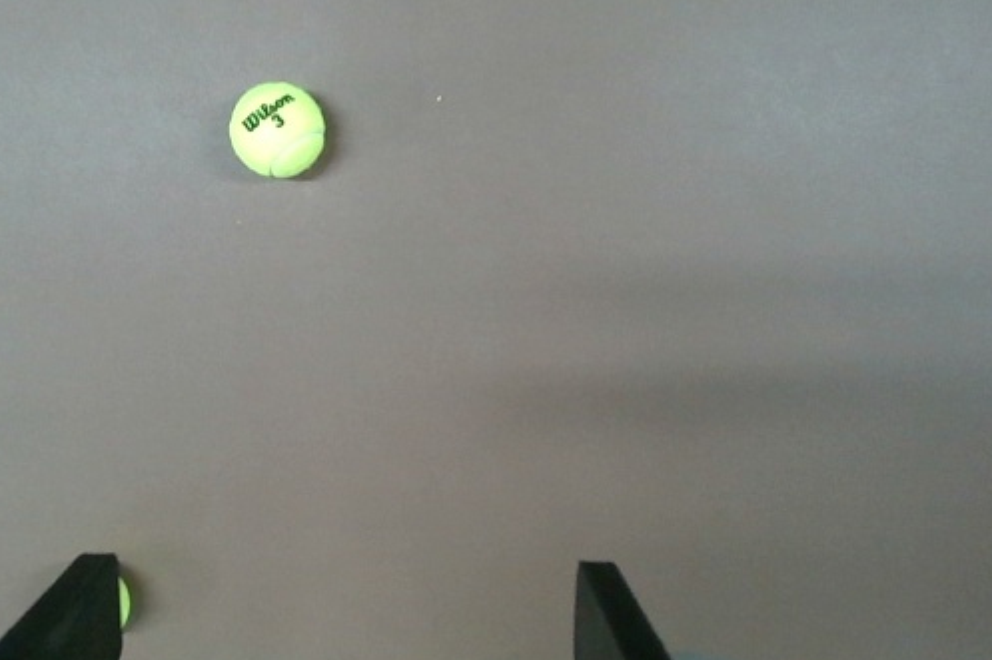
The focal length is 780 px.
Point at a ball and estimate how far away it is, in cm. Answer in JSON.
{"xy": [278, 122], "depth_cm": 53.9}
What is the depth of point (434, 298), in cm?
61.8
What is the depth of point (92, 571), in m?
0.147
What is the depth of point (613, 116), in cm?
59.4
